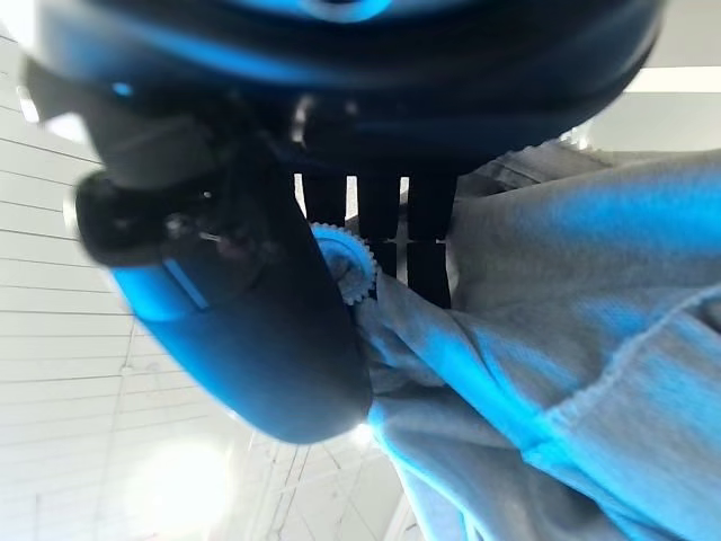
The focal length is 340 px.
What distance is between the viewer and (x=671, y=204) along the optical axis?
0.061 m

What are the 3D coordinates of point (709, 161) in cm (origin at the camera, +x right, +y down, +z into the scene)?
(6.1, -2.1, 5.8)

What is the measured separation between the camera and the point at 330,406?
71 mm

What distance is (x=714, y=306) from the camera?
56 millimetres

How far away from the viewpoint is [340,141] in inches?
2.39

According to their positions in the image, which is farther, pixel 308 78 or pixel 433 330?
pixel 433 330

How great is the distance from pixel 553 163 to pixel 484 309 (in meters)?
0.044

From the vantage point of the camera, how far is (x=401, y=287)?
2.99 inches

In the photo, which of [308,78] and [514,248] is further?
[514,248]

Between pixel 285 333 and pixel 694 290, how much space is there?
70mm

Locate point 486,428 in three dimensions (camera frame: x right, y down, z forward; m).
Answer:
(0.027, 0.031, 0.072)

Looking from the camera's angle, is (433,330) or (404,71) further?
(433,330)

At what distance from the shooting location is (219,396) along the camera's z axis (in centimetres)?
6.6

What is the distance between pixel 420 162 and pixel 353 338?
0.040m

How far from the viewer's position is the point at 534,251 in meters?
0.076

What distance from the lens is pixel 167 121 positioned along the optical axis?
4.3 centimetres

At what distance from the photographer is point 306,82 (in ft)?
0.157

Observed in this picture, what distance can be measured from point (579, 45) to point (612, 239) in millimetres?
36

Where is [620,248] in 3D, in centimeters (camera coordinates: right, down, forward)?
(5.1, -0.7, 6.7)

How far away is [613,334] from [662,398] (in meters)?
0.012
